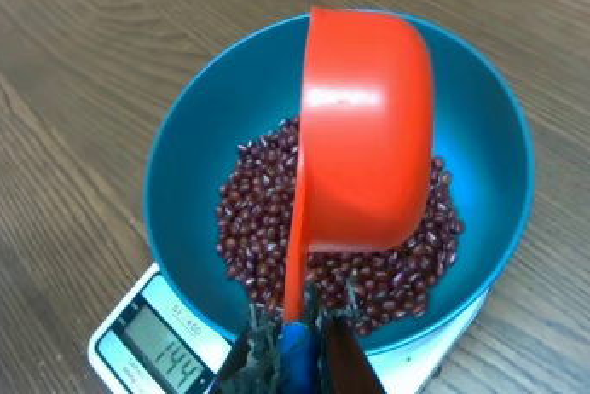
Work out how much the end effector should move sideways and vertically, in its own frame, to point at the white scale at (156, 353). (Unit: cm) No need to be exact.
left: 9 centimetres / down: 16 centimetres
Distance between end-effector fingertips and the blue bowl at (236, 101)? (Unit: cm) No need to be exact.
21 centimetres
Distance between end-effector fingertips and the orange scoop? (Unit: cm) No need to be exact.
5 centimetres
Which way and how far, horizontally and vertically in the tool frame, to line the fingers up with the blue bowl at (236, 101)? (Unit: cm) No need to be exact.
left: 4 centimetres / down: 3 centimetres
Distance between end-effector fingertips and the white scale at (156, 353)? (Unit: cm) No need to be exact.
23 centimetres
